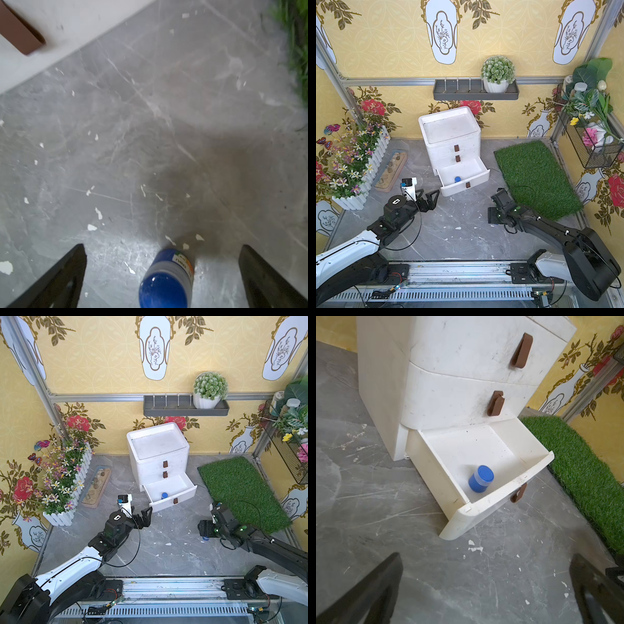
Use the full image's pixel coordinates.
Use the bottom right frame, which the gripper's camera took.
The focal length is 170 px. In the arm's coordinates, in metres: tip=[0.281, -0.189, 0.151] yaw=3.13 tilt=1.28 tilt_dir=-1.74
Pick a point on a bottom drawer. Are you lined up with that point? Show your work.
Bottom drawer: pixel (471, 514)
Going straight down, the gripper lands at: (421, 602)
Offset right in the picture: about 0.018 m
Offset up in the picture: about 0.064 m
Picture right, in the arm's axes = (cos(yaw), sin(yaw)) = (cos(3.13), sin(3.13)) = (-1.000, 0.012)
Picture up, in the arm's axes = (-sin(yaw), cos(yaw)) = (-0.012, -1.000)
Move = offset right * picture right + offset up * picture up = 0.018 * (-1.000, 0.012) + 0.064 * (-0.012, -1.000) = (-0.019, -0.064) m
Goal = tip + move = (0.281, -0.189) + (-0.019, -0.064) = (0.262, -0.253) m
Distance to move = sqrt((-0.019)^2 + (-0.064)^2) = 0.067 m
Lined up (within 0.02 m)? 0.067 >= 0.02, so no
